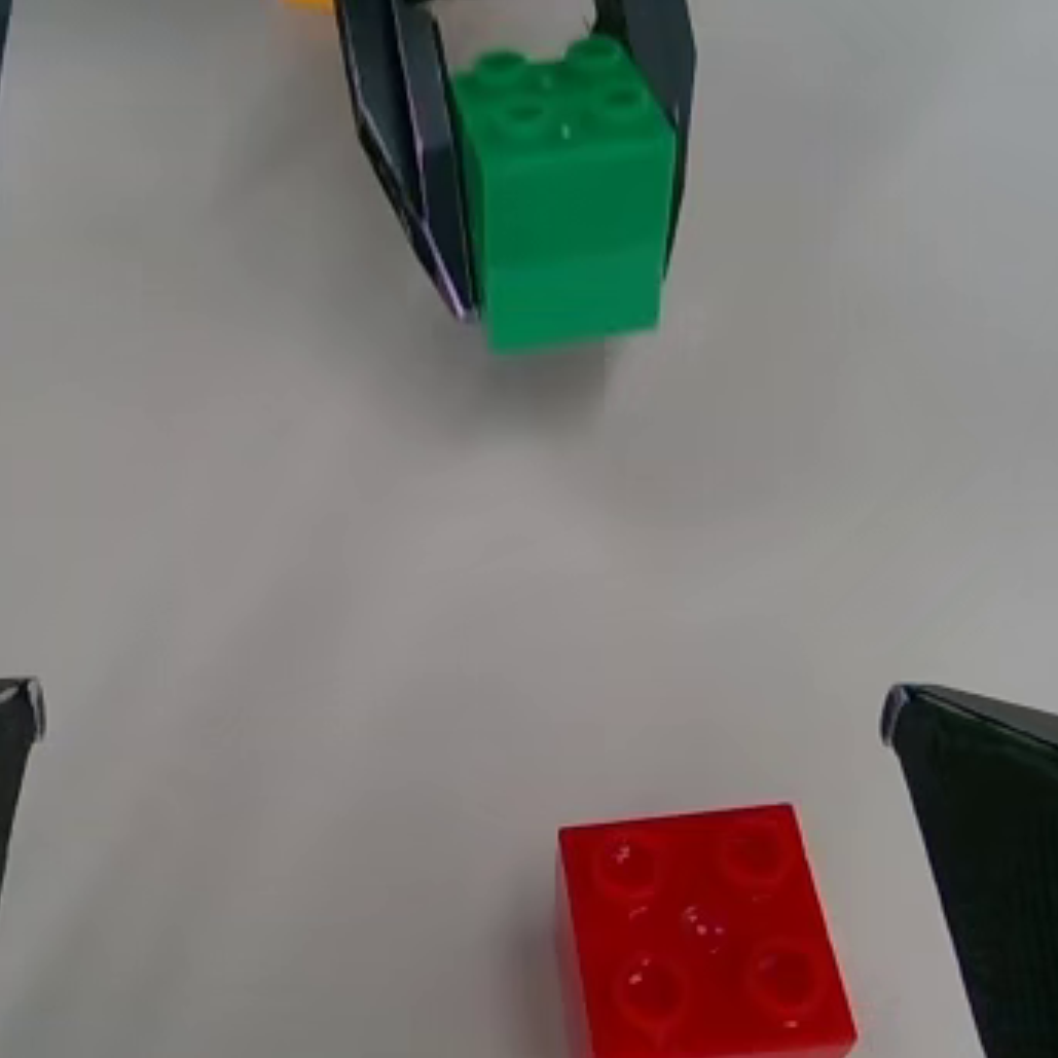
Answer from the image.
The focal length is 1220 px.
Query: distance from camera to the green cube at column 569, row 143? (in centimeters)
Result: 19.0 cm
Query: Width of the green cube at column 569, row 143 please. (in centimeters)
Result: 3.2 cm
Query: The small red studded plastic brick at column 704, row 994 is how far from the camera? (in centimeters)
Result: 13.8 cm
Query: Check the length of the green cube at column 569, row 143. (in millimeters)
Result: 46 mm
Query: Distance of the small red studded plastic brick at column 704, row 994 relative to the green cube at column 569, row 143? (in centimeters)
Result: 12.8 cm
